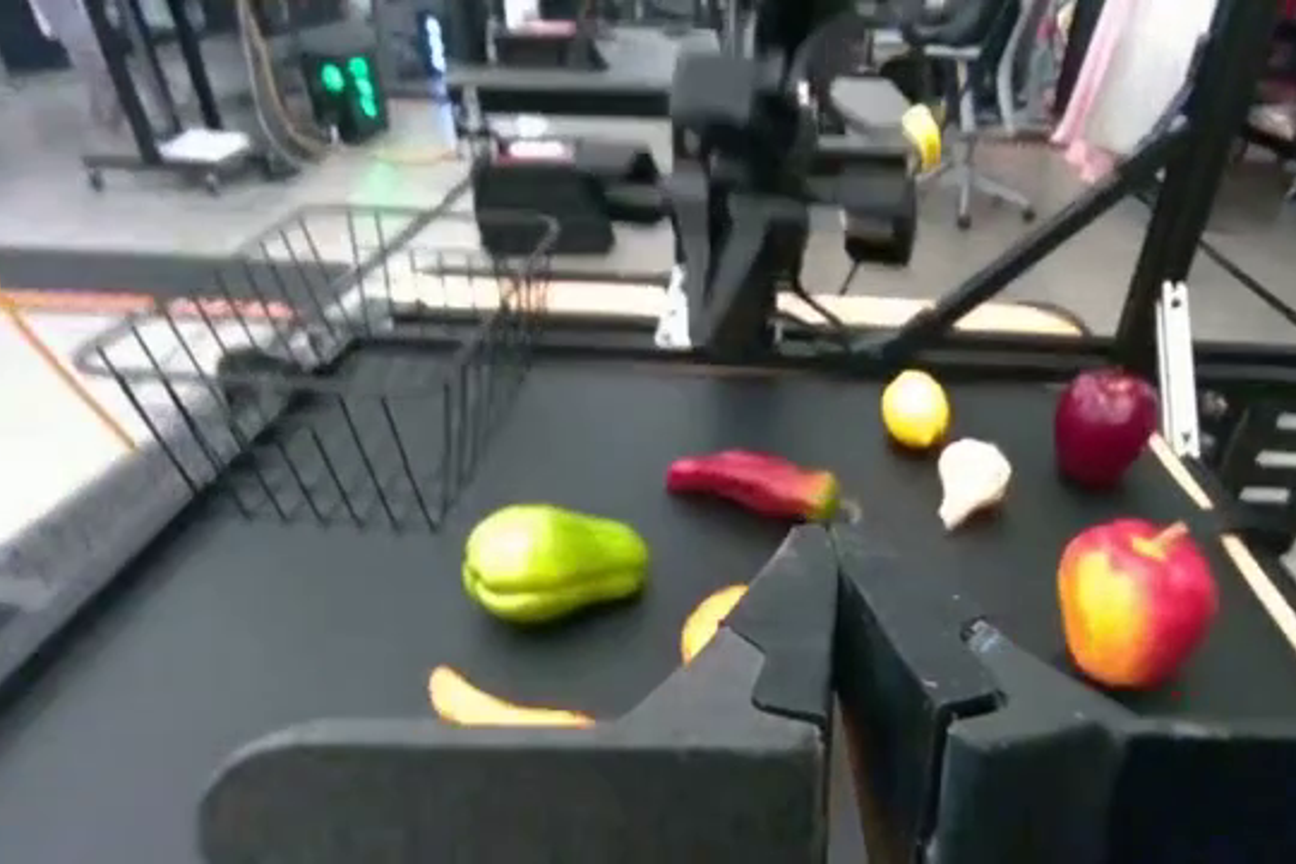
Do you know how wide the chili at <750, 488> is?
~0.040 m
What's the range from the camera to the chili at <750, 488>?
~0.533 m
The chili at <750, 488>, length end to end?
~0.120 m
